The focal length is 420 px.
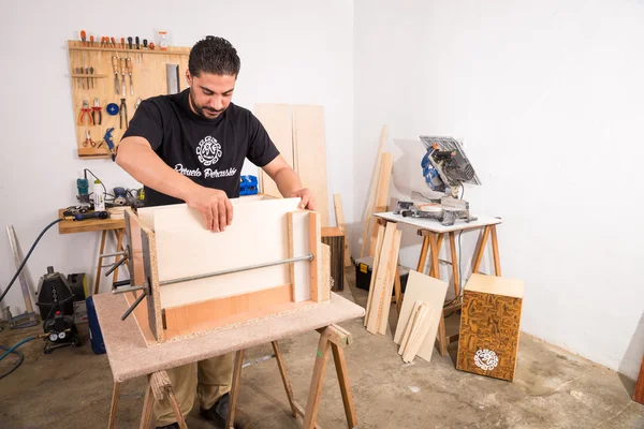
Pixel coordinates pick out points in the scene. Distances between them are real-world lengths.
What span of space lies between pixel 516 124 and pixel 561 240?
2.69 ft

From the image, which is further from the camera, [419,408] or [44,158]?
[44,158]

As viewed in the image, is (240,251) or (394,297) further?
(394,297)

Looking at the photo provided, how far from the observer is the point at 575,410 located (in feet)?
7.15

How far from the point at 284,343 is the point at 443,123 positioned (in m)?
2.10

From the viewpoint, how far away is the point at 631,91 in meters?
2.28

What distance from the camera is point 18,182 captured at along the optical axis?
3.15 meters

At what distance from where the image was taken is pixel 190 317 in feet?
4.42

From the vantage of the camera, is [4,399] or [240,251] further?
[4,399]

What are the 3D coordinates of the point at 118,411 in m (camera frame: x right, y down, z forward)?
(-1.06, 1.02, 2.20)

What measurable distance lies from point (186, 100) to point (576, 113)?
2230 mm

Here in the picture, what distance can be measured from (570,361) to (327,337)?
1.97 metres

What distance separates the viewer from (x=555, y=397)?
7.49 ft

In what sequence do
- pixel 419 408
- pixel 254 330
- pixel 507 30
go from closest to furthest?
pixel 254 330 < pixel 419 408 < pixel 507 30

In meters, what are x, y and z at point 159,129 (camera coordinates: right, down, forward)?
(-0.63, -0.33, 1.64)

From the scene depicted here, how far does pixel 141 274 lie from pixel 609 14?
2696 millimetres

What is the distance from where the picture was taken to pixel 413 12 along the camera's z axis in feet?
11.9

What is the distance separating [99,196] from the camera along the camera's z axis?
10.2 ft

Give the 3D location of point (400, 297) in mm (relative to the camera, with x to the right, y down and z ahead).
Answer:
(578, 610, 3104)

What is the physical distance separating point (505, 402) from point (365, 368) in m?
0.78

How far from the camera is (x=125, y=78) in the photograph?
3.33m

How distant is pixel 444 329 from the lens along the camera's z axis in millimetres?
2836

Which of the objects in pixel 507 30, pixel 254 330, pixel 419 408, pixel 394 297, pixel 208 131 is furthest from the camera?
pixel 394 297
